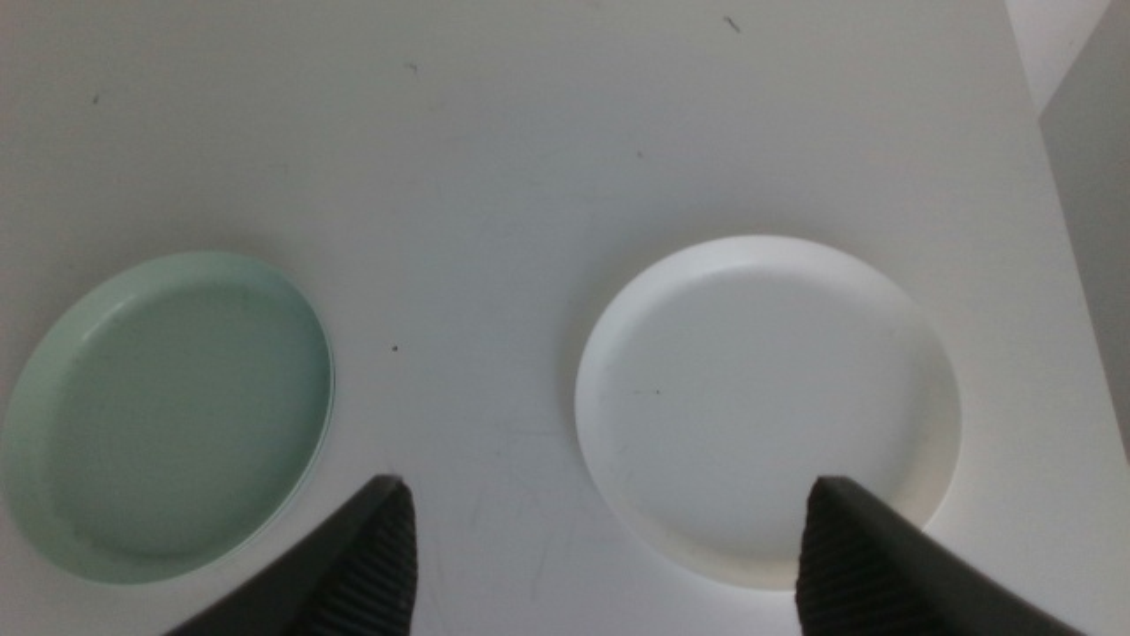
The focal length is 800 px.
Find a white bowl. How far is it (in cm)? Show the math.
Location: (770, 407)
Edge pixels: (597, 486), (928, 327)
Size in the image = √((928 − 597)² + (486 − 327)²) = 367 px
Actual size ≈ 18.8 cm
Distance = focal length × actual size / size in the image = 800 × 18.8 / 367 = 41.0 cm
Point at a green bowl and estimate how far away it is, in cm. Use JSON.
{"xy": [168, 416], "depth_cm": 45.3}
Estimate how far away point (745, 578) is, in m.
0.381
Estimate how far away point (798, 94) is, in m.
0.494
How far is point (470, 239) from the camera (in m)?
0.484
